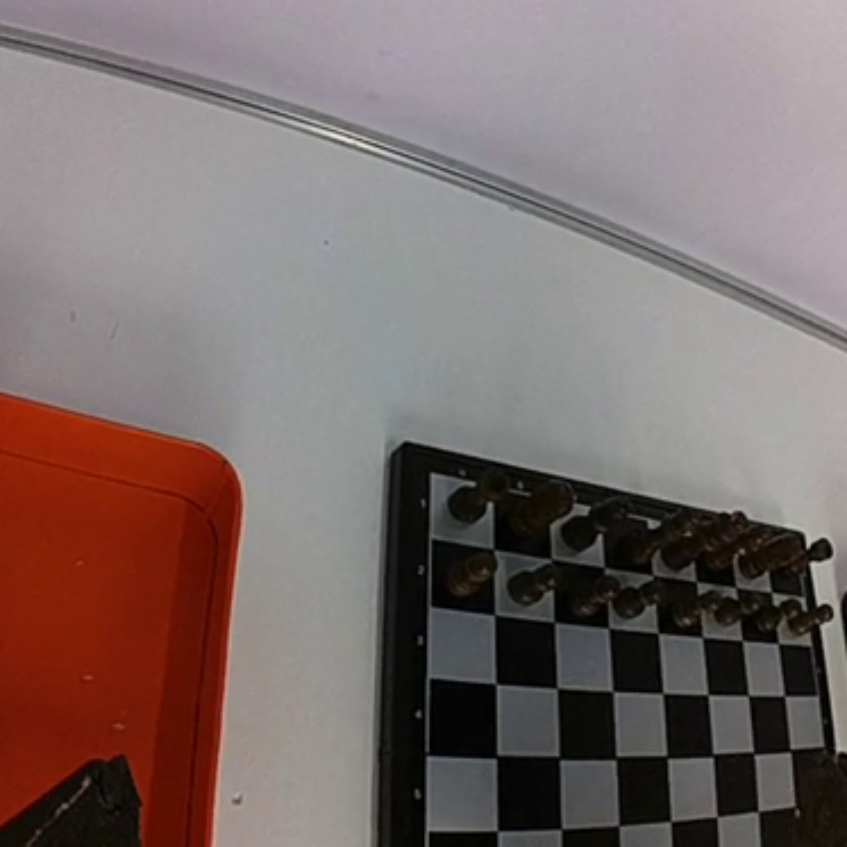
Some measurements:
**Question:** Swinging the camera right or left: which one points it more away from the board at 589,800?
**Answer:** left

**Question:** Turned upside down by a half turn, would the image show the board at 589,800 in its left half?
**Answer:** yes

